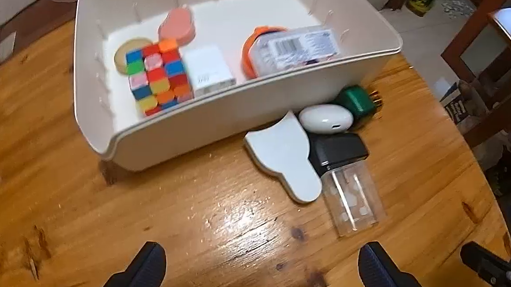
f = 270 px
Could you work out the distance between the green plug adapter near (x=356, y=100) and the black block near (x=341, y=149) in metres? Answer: 0.054m
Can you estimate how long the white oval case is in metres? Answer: 0.054m
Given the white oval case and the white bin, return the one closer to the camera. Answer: the white bin
